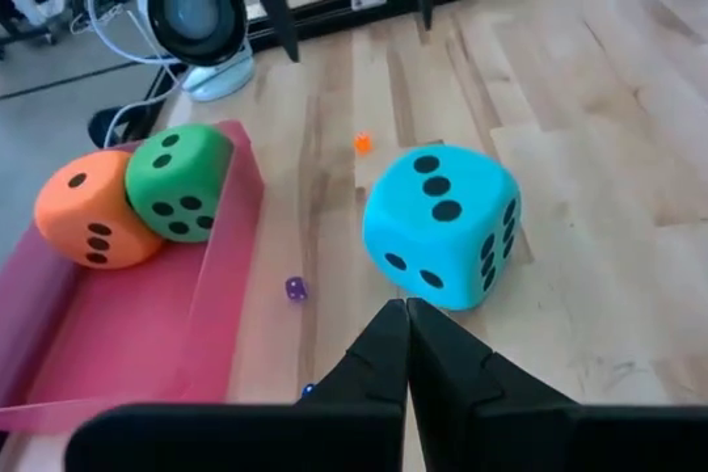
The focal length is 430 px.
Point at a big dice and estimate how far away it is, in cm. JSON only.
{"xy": [445, 209], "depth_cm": 24.8}
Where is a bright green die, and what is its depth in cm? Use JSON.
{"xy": [176, 171], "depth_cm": 33.6}
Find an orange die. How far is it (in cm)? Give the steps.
Position in the image: (89, 223)
Endpoints: (73, 161), (112, 267)
Size in pixels = sqrt((112 - 73)^2 + (267 - 161)^2) = 113 px
Actual size ≈ 9.9 cm
Depth = focal length * actual size / size in pixels = 430 * 9.9 / 113 = 37.7 cm
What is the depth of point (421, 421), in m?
0.09
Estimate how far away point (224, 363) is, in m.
0.30
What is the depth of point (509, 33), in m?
0.49
